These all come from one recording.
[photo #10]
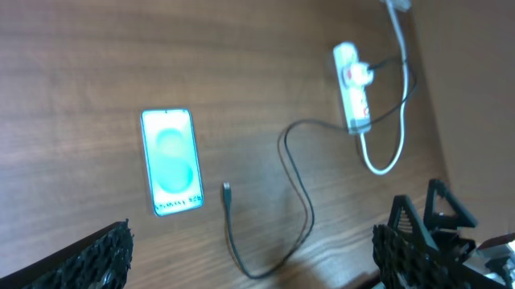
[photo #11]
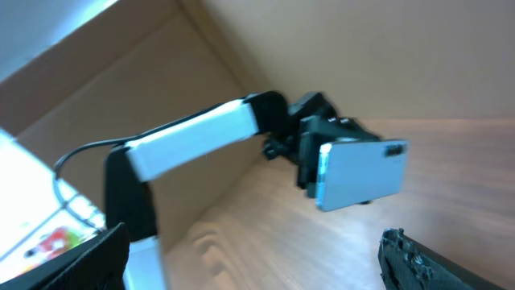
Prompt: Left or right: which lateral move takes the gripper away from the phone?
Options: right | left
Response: left

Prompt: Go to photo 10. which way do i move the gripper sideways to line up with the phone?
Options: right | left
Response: left

